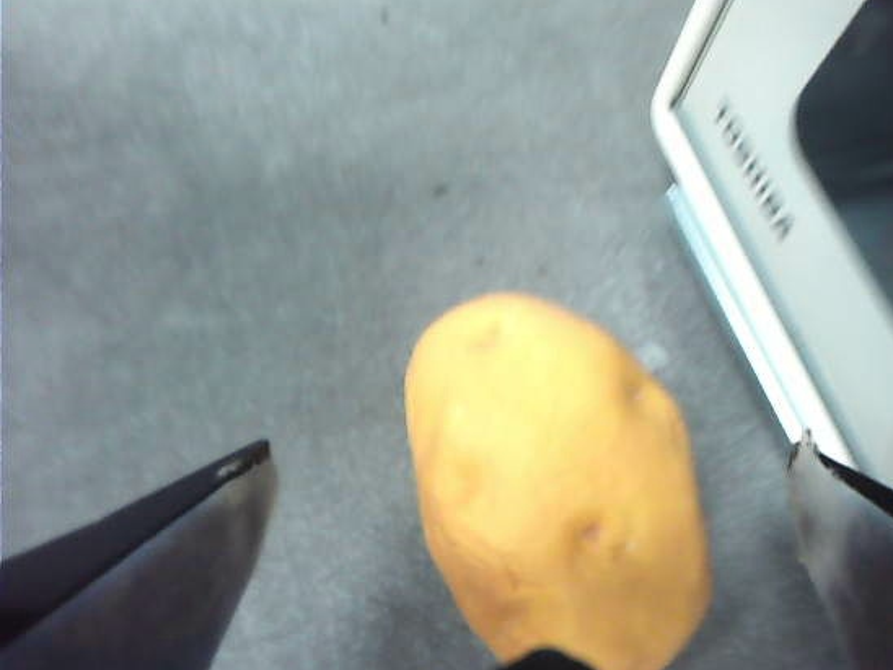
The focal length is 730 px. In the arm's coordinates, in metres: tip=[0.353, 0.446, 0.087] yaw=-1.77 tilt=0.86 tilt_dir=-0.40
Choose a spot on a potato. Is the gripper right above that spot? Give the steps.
Potato: at (556, 486)
Going straight down, the gripper lands at: (526, 469)
Offset right in the image ~ 0.006 m
Offset up in the image ~ -0.003 m
Image right, in the arm's axes = (cos(yaw), sin(yaw)) = (cos(-1.77), sin(-1.77)) = (-0.198, -0.980)
Image up, in the arm's axes = (-sin(yaw), cos(yaw)) = (0.980, -0.198)
Move = offset right * image right + offset up * image up = 0.006 * (-0.198, -0.980) + (-0.003) * (0.980, -0.198) = (-0.004, -0.005) m
Goal = tip + move = (0.353, 0.446) + (-0.004, -0.005) = (0.349, 0.441) m
Length of the move = sqrt((-0.004)**2 + (-0.005)**2) = 0.006 m
Lined up (within 0.02 m)? 0.006 < 0.02, so yes
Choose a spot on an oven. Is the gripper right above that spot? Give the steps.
Oven: at (768, 142)
Going straight down, the gripper lands at: (526, 469)
Offset right in the image ~ 0.055 m
Offset up in the image ~ 0.078 m
Image right, in the arm's axes = (cos(yaw), sin(yaw)) = (cos(-1.77), sin(-1.77)) = (-0.198, -0.980)
Image up, in the arm's axes = (-sin(yaw), cos(yaw)) = (0.980, -0.198)
Move = offset right * image right + offset up * image up = 0.055 * (-0.198, -0.980) + 0.078 * (0.980, -0.198) = (0.066, -0.069) m
Goal = tip + move = (0.353, 0.446) + (0.066, -0.069) = (0.419, 0.377) m
Length of the move = sqrt(0.066**2 + (-0.069)**2) = 0.095 m
Lined up (within 0.02 m)? 0.095 >= 0.02, so no
